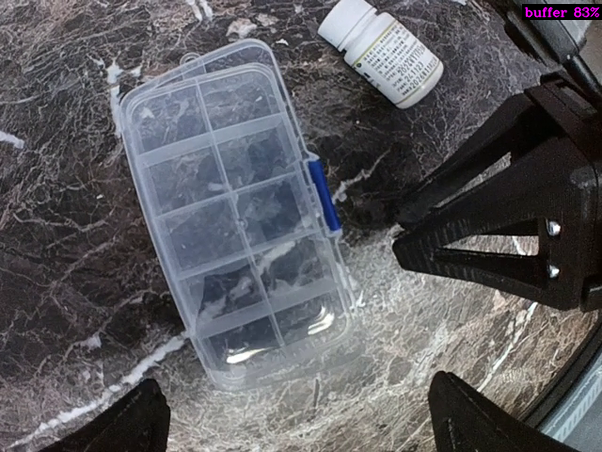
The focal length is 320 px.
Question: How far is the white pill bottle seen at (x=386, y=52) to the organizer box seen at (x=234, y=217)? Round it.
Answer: 10 cm

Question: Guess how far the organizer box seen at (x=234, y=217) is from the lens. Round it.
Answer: 14 cm

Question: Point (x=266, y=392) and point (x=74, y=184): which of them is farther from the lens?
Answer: point (x=266, y=392)

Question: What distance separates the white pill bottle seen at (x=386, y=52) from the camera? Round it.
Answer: 13 cm

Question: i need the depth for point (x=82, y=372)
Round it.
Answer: 12 cm

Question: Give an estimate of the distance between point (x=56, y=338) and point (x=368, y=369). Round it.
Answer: 16 cm

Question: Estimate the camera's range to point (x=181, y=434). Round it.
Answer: 13 cm

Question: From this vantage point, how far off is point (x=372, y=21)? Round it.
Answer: 12 cm

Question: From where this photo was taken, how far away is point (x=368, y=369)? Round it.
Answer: 16 cm

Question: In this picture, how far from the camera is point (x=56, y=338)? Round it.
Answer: 12 cm

